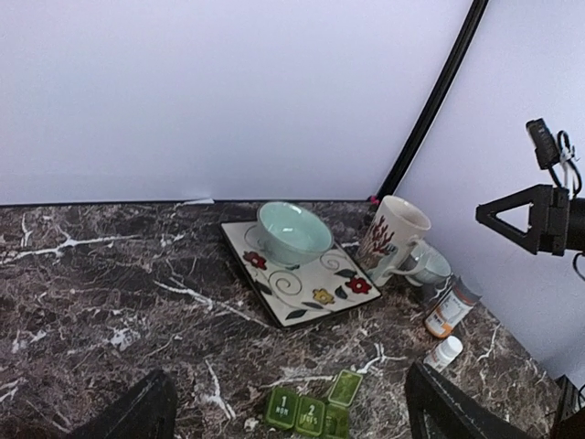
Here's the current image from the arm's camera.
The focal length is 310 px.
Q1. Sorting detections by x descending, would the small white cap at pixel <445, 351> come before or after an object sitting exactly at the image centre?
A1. before

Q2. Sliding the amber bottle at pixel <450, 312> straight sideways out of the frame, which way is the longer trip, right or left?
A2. left

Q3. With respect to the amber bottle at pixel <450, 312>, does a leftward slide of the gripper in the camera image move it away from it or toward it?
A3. away from it

